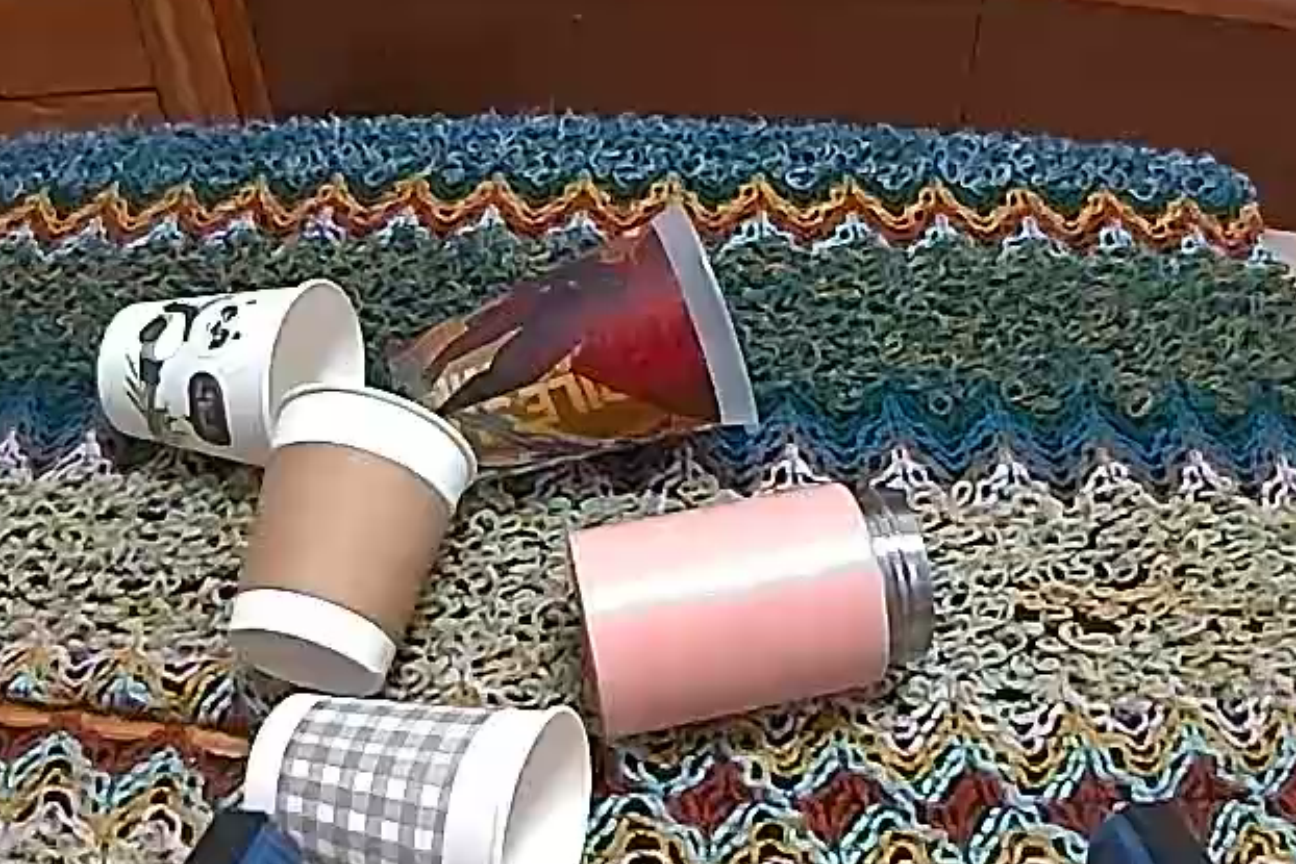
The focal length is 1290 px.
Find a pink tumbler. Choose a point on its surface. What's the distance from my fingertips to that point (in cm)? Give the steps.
Where the fingertips would meet: at (712, 839), depth ≈ 12.9 cm
Pink tumbler: at (732, 604), depth ≈ 37.2 cm
Ahead = object depth - fingertip depth = 37.2 - 12.9 = 24.3 cm
Right of the fingertips ≈ 0.8 cm
Down from the fingertips ≈ -0.2 cm
Total distance = √(ahead² + right² + down²) = √(24.3² + 0.8² + (-0.2)²) = 24.3 cm
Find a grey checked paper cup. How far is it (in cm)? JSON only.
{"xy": [432, 819], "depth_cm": 32.5}
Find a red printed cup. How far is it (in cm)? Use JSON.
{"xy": [586, 348], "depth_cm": 42.5}
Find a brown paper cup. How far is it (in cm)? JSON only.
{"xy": [346, 536], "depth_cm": 38.5}
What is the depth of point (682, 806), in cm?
39.3
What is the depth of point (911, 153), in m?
0.587
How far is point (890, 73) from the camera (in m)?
1.384
